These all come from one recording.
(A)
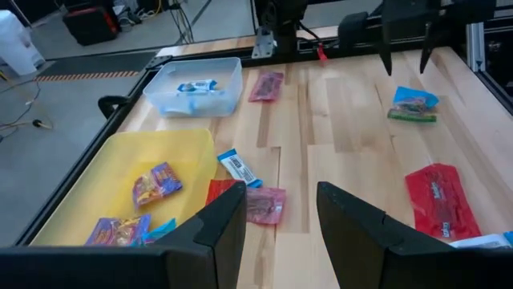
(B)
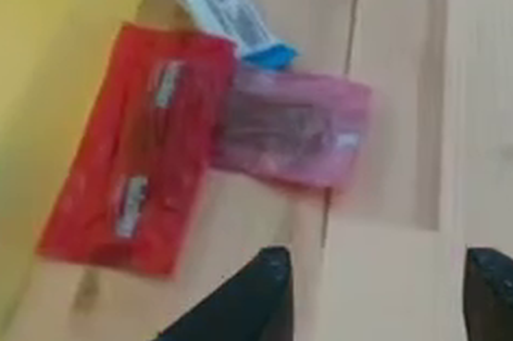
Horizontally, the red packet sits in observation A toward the right.
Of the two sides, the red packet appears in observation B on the left.
